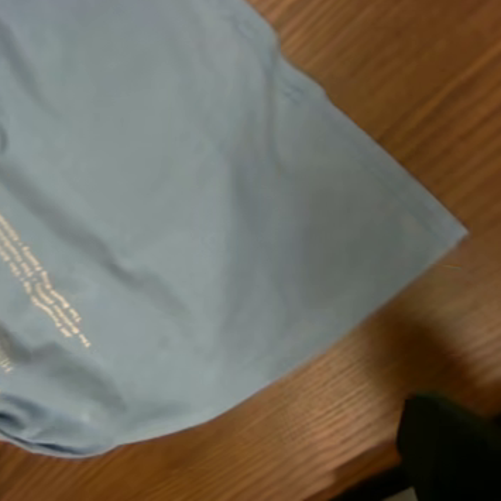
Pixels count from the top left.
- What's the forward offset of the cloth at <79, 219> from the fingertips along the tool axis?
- 9.2 inches
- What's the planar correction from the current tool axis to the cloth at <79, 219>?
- left 3.1 inches, down 1.9 inches
